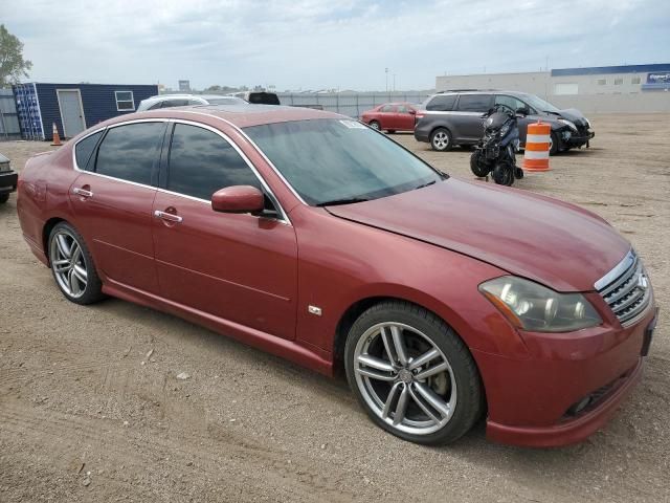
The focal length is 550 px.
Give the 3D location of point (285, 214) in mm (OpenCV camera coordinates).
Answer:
(-277, -207, 3068)

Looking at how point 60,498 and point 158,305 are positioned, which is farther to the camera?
point 158,305

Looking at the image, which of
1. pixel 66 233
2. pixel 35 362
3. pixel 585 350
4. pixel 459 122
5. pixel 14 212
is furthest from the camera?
pixel 459 122

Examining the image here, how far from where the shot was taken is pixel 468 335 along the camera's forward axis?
2.45 m

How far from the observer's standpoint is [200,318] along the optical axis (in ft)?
11.9

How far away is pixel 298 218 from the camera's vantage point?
3016 mm

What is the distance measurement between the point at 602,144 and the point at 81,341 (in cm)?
1786

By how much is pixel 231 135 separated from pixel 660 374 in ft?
9.87

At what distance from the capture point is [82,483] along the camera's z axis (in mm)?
2584

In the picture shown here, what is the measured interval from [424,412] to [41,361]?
2.64 metres

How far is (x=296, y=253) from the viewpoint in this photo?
9.73 ft

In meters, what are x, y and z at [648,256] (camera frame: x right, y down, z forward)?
(3.23, 0.05, 5.68)

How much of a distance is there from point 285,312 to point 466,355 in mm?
1072

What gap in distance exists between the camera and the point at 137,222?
3.79m

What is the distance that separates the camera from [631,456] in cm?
268

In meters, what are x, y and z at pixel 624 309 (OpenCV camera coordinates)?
(1.36, 0.27, 2.60)

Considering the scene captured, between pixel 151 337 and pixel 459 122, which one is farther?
pixel 459 122

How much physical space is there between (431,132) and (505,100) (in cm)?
240

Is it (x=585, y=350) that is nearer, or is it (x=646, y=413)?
(x=585, y=350)

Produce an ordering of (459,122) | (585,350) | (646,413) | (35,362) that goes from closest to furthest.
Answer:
(585,350) < (646,413) < (35,362) < (459,122)

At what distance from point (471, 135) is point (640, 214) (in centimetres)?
888

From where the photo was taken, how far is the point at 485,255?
2557 mm

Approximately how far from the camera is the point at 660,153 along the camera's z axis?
1500cm
